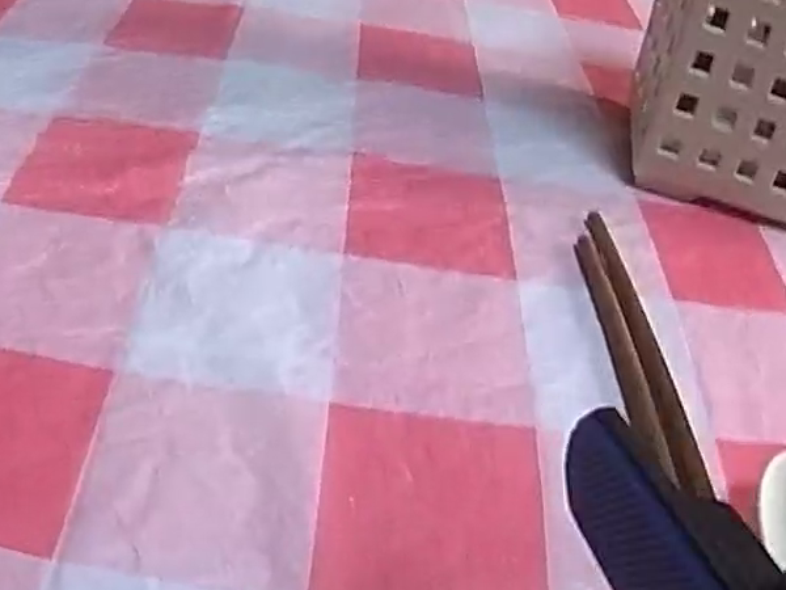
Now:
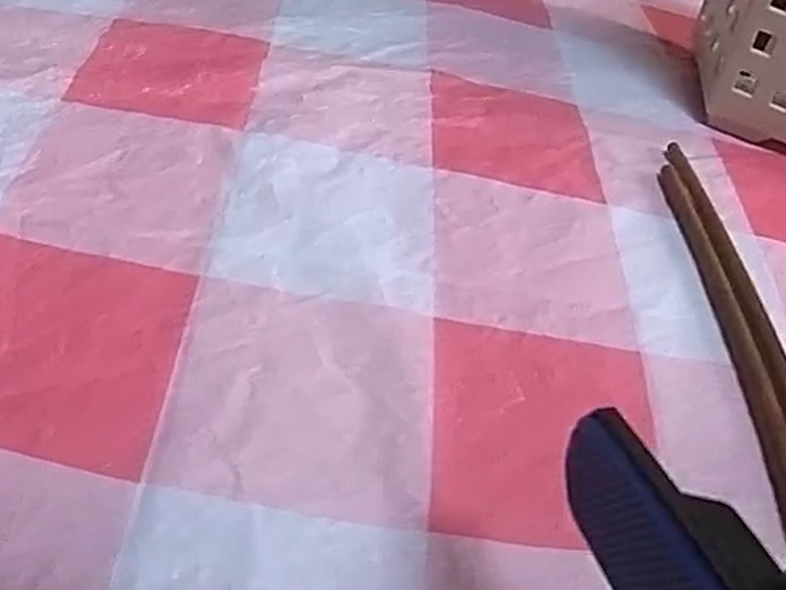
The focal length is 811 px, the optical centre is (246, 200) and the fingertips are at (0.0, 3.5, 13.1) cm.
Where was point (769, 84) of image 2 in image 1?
[695, 144]
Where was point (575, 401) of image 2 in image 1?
[464, 477]
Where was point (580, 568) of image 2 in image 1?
out of view
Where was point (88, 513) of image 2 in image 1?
[8, 586]
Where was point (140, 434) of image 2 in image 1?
[55, 516]
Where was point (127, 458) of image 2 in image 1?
[43, 537]
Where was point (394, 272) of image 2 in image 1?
[295, 360]
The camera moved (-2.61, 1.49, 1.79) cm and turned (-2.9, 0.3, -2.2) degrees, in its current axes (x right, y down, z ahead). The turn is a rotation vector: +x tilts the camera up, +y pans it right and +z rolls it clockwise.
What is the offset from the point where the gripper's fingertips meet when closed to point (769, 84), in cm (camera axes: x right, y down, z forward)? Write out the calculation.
Match in image 1: (695, 144)
Lens distortion: too large to triangulate
Depth ≈ 25.4 cm
Right of the camera ≈ 19.5 cm
Down from the camera ≈ -4.3 cm
From the fingertips = (right, down, depth) − fingertips = (19.5, -4.3, 25.4) − (0.0, 3.5, 13.1) = (19.5, -7.8, 12.3) cm
Would closing now pinch that exact spot? no
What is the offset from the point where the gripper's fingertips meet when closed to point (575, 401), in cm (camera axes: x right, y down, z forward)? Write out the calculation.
Match in image 1: (464, 477)
Lens distortion: too large to triangulate
Depth ≈ 17.2 cm
Right of the camera ≈ 7.6 cm
Down from the camera ≈ 4.6 cm
From the fingertips = (right, down, depth) − fingertips = (7.6, 4.6, 17.2) − (0.0, 3.5, 13.1) = (7.6, 1.1, 4.1) cm
Would closing now pinch that exact spot? no
